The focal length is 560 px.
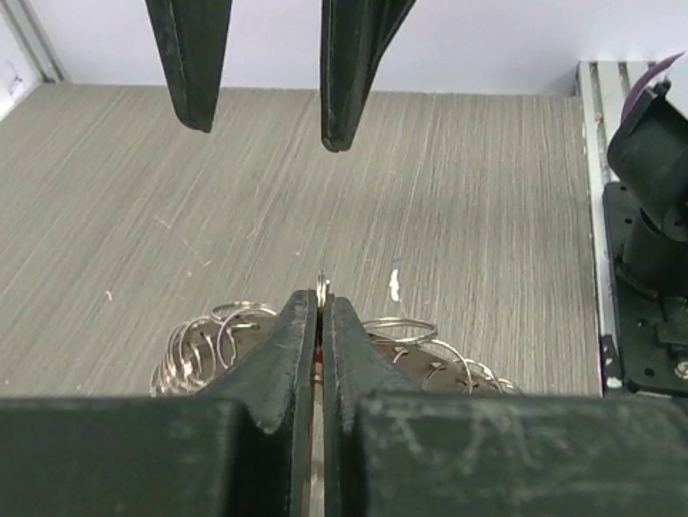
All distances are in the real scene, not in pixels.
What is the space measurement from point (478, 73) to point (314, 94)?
0.200 metres

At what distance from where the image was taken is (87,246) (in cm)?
52.8

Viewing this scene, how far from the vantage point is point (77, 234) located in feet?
1.773

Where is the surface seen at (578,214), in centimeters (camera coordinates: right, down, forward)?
(20.1, -3.8, 48.5)

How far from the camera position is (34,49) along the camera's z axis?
76.7 centimetres

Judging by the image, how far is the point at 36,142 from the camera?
0.663 metres

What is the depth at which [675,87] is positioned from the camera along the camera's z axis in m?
0.317

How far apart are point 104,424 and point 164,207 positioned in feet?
1.802

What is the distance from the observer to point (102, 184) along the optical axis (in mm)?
591

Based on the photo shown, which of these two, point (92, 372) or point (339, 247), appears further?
point (339, 247)

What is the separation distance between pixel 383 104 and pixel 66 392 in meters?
0.430

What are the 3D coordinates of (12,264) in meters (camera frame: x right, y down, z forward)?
(-0.319, 0.006, 0.523)

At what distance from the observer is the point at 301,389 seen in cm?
8.8

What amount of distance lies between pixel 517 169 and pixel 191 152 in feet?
1.124

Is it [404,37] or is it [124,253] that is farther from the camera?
[404,37]

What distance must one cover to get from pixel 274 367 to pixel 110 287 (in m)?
0.442

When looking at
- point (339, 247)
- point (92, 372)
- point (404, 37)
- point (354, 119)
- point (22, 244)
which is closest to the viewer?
point (354, 119)

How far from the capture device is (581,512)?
3.1 centimetres

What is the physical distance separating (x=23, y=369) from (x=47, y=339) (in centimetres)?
3.0

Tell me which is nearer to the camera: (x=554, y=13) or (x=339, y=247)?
(x=339, y=247)

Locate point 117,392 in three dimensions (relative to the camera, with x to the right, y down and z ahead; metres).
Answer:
(-0.171, 0.101, 0.418)

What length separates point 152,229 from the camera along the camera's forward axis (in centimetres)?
53.5

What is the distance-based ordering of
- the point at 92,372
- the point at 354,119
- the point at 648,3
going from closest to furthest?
the point at 354,119 → the point at 92,372 → the point at 648,3
